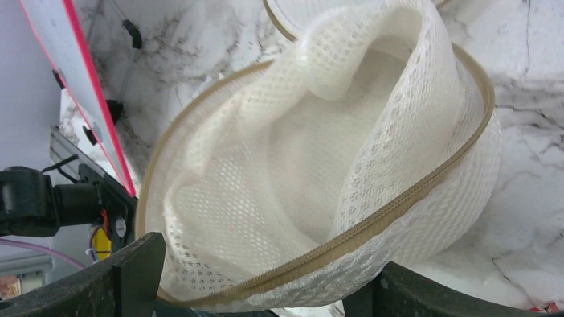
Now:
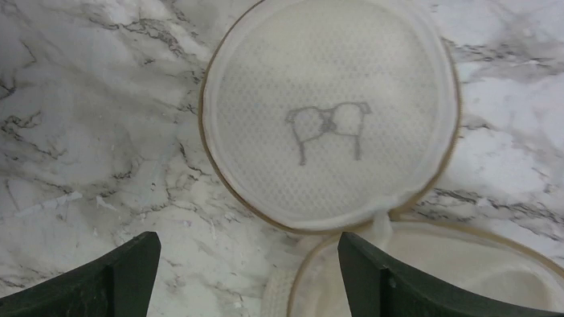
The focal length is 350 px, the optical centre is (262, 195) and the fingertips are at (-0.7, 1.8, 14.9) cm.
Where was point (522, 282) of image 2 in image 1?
out of view
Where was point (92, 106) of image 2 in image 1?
[214, 2]
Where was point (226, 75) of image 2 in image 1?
out of view
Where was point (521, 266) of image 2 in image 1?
out of view
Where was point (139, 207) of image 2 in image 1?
[242, 68]
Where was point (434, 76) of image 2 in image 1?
out of view
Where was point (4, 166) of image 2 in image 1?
[175, 77]
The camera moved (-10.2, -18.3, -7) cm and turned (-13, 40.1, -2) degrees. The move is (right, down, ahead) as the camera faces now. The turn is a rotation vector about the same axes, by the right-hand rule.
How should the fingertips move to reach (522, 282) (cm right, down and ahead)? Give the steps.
Match in image 1: out of view, so can't triangulate
Estimated depth: about 22.3 cm
Right of the camera: about 16.8 cm
Down from the camera: about 5.6 cm
Offset = (right, down, depth) - fingertips = (16.8, 5.6, 22.3) - (-0.7, 1.8, 14.9) = (17.5, 3.8, 7.4) cm
Would closing now pinch that exact spot? no
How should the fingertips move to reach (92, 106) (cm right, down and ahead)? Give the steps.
Match in image 1: (214, 2)
Lens distortion: small
Corrected for the turn = (214, 2) rotated by (13, -40.1, 2) degrees = (-174, -286)
Parallax in y = -286 - 106 = -392 px
Pixels from centre = -286 - 195 = -481 px
Depth = (focal length * move down - pixels from centre * move ahead) / parallax = (350 * (-18.3) - (-481) * (-7)) / (-392) = (-6405 - 3367) / (-392) = -9772 / (-392) = 24.9 cm
Right of the camera = (x - centre x) * depth / focal length = (92 - 262) * 24.9 / 350 = -12.1 cm
Down from the camera = (y - centre y) * depth / focal length = (106 - 195) * 24.9 / 350 = -6.3 cm
Offset = (right, down, depth) - fingertips = (-12.1, -6.3, 24.9) - (-0.7, 1.8, 14.9) = (-11.4, -8.1, 10.0) cm
Would closing now pinch that exact spot? no
